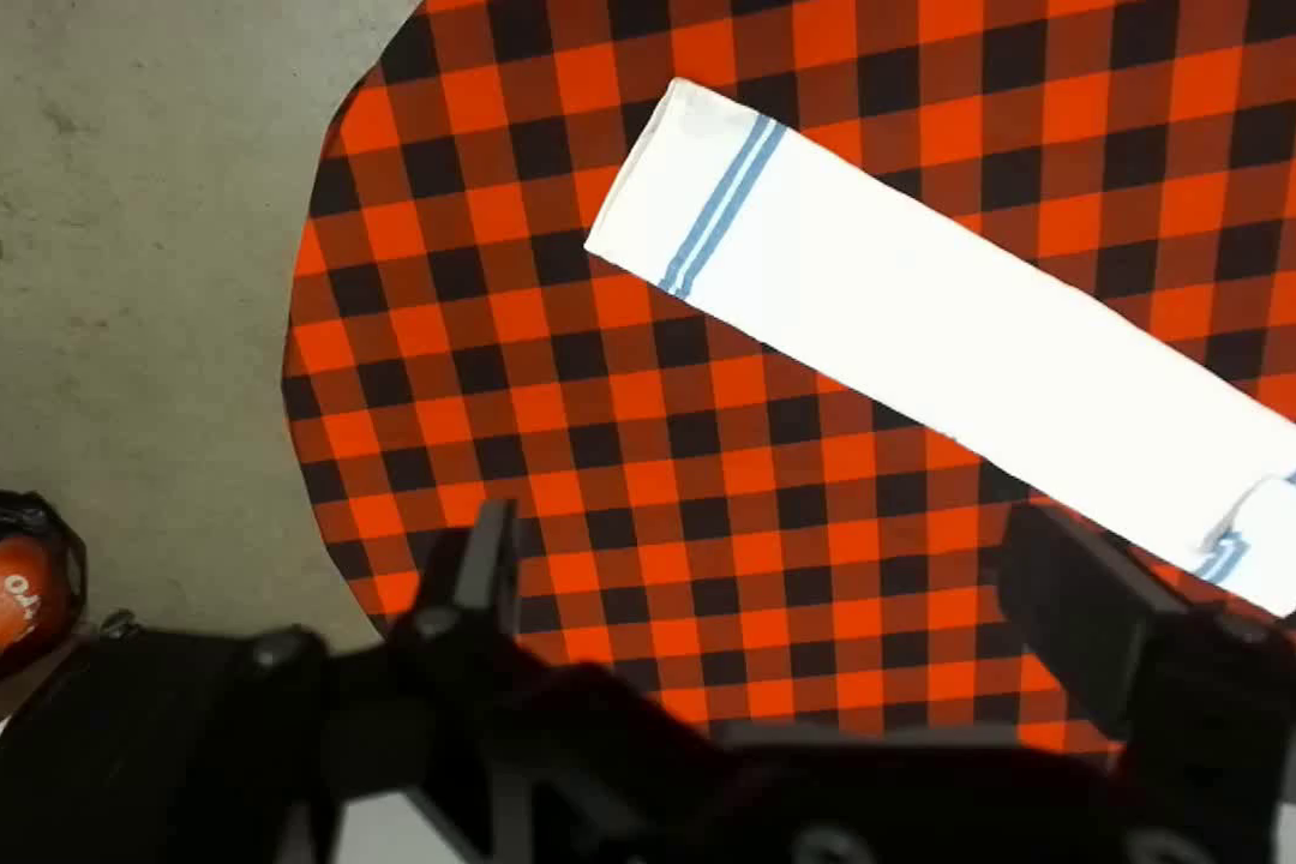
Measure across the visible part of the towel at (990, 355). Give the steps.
True span ≈ 13.8 cm
Opposite edges: (948, 434), (1037, 269)
Apparent span = sqrt((1037 - 948)^2 + (434 - 269)^2) = 187 px
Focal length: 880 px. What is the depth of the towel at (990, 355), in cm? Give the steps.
Depth = focal length * true span / apparent span = 880 * 13.8 / 187 = 64.9 cm
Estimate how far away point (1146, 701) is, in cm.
9.7
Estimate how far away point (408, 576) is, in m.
0.793
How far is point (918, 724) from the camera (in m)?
0.826
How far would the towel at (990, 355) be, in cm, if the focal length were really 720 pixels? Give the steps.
Depth = focal length * true span / apparent span = 720 * 13.8 / 187 = 53.1 cm
